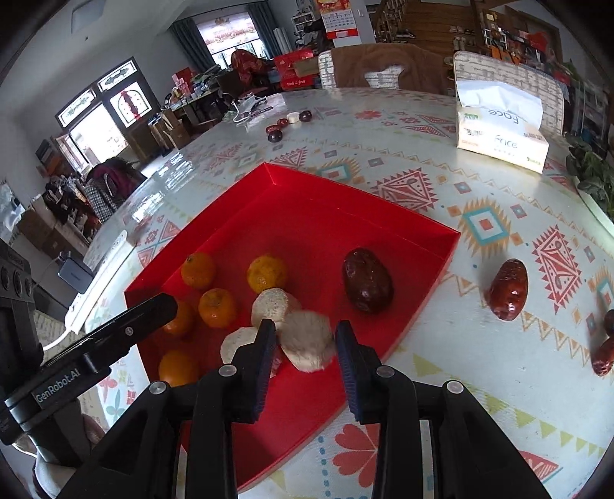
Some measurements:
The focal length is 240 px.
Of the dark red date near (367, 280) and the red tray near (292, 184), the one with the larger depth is the red tray.
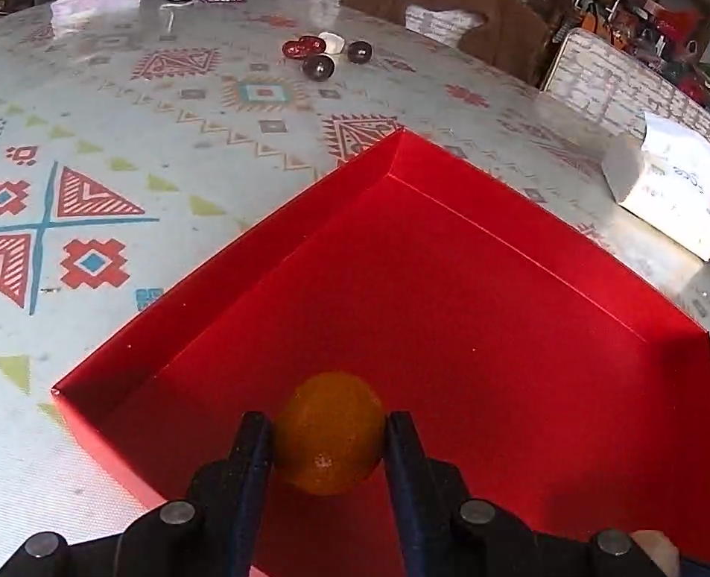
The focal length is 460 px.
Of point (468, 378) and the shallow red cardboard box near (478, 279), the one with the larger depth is the shallow red cardboard box near (478, 279).
